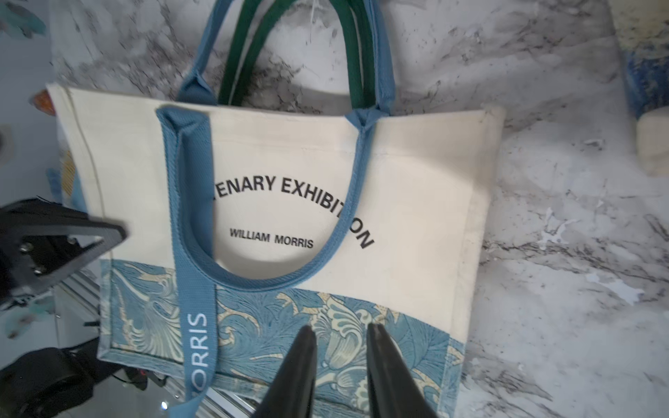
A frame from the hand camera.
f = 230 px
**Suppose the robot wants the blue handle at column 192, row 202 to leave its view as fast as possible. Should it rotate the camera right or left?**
Right

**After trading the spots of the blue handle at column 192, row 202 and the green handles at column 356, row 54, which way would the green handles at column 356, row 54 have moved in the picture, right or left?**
Left

